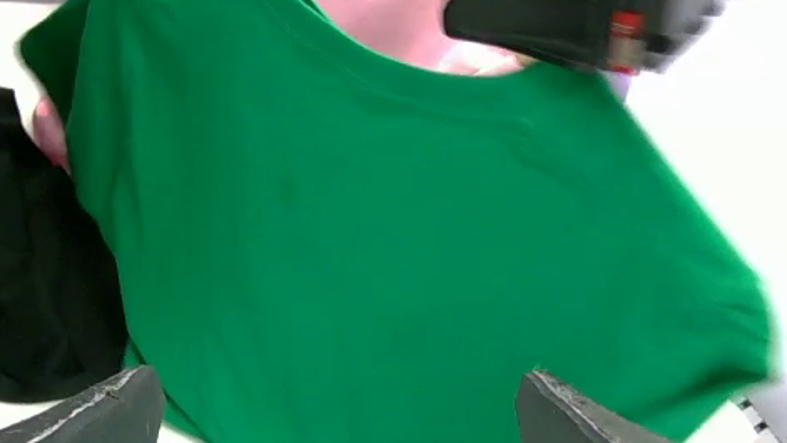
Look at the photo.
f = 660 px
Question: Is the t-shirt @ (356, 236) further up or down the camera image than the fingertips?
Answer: In the camera image, the t-shirt @ (356, 236) appears further up.

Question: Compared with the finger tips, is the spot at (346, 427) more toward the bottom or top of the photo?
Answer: The spot at (346, 427) is nearer the bottom of the photo than the finger tips.

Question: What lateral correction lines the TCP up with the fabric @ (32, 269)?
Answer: Should be 0.251 metres to the left.

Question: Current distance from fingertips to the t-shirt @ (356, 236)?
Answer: 0.197 metres from the fingertips.

